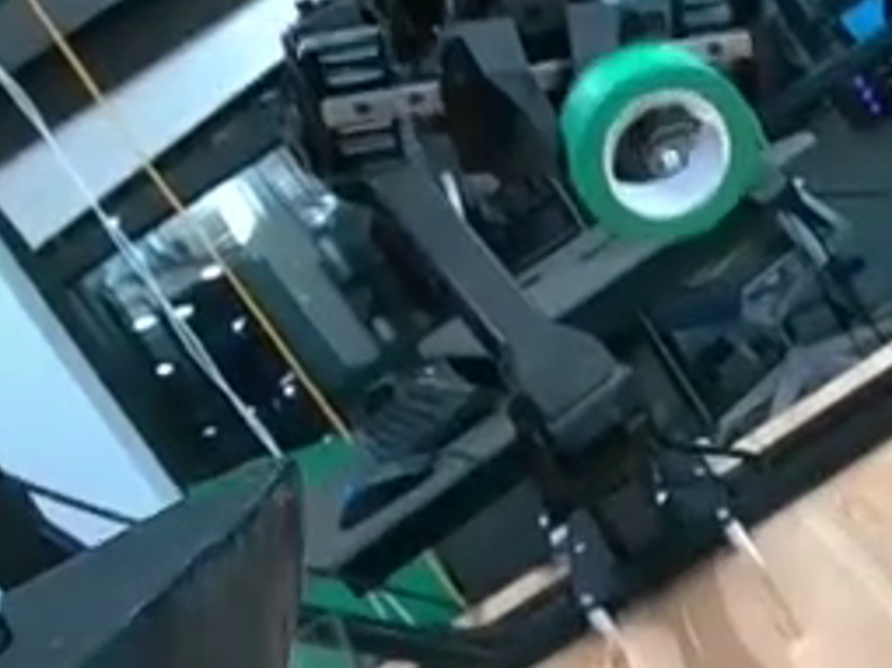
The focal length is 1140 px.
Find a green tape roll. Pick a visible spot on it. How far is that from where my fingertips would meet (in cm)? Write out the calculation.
Where the fingertips would meet: pixel (685, 498), depth ≈ 10.9 cm
Green tape roll: pixel (645, 92), depth ≈ 35.7 cm
Ahead = object depth - fingertip depth = 35.7 - 10.9 = 24.8 cm
Right of the fingertips ≈ 1.2 cm
Down from the fingertips ≈ -8.5 cm
Total distance = √(ahead² + right² + down²) = √(24.8² + 1.2² + (-8.5)²) = 26.2 cm
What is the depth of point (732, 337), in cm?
368.8
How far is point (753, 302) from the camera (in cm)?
369.6
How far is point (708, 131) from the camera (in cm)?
36.9
